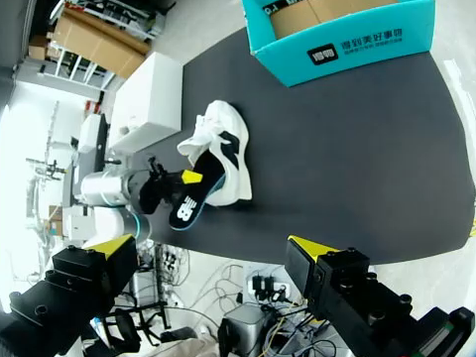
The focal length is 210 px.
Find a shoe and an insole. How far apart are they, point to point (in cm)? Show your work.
Shoe: pixel (221, 132), depth ~ 49.9 cm
Insole: pixel (198, 191), depth ~ 46.0 cm
Difference in the image plane ~ 14.7 cm
Depth difference = 49.9 - 46.0 = 3.9 cm
Total distance = sqrt(difference in the image plane**2 + depth difference**2) = sqrt(14.7**2 + 3.9**2) = 15.2 cm
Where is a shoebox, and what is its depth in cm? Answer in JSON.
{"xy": [340, 6], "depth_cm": 35.3}
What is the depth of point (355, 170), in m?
0.340
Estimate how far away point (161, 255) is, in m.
1.981
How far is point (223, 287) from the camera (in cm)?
142.0
